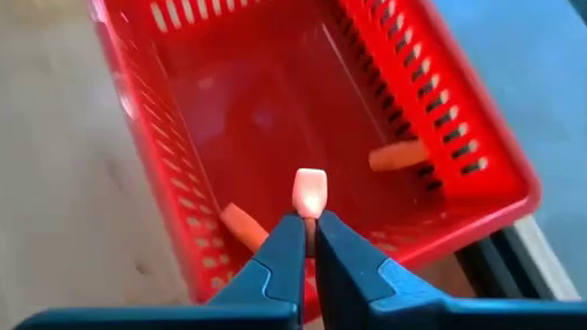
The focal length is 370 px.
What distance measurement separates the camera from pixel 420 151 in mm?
166

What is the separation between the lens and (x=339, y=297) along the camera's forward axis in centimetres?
7.3

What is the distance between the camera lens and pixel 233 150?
17.4 centimetres

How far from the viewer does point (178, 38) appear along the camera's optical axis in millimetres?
184

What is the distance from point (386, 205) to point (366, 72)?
6.5cm

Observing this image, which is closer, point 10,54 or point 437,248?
point 437,248

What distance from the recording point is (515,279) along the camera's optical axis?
0.162 m

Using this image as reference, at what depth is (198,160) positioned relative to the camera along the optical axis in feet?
0.560

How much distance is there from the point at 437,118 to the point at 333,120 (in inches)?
1.92

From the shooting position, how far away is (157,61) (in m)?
0.178

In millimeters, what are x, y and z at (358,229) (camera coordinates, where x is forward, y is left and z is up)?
(172, -29, -30)

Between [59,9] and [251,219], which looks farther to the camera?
[59,9]

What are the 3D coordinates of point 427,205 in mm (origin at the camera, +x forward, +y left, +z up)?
(173, -61, -19)

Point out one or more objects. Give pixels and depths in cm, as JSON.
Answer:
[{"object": "red bin", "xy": [178, 26], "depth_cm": 18.1}, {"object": "small pale eraser", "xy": [311, 190], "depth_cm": 10.6}]

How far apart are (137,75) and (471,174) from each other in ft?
0.423

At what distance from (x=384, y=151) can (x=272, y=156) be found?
0.172ft

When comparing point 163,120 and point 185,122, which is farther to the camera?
point 185,122

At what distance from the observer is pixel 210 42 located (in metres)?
0.187
